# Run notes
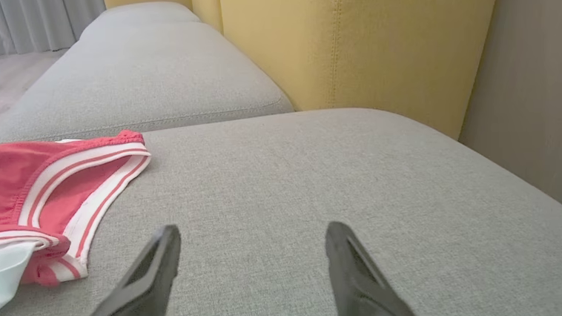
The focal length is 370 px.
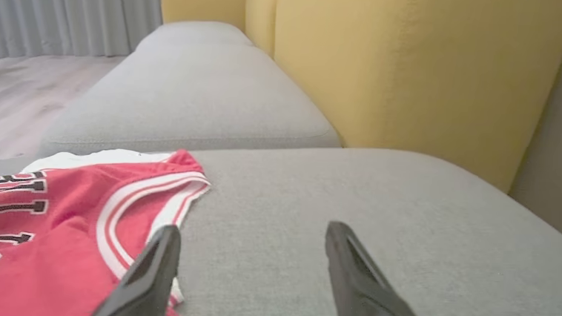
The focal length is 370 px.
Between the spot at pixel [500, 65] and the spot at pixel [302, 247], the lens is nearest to the spot at pixel [302, 247].
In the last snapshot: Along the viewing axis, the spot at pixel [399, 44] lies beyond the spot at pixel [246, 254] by 34.2 centimeters.
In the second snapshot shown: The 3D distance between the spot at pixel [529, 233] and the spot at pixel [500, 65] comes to 36.7 centimeters.
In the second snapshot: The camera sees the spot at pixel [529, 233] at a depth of 34.7 centimeters.
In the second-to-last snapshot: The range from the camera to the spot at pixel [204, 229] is 26.6 centimeters.
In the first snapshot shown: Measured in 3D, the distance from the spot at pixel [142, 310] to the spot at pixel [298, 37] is 69.8 centimeters.
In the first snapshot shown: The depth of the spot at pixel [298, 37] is 72.4 centimeters.
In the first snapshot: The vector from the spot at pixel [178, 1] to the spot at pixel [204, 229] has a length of 270.5 centimeters.
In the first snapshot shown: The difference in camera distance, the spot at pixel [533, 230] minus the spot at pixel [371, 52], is -35.7 centimeters.
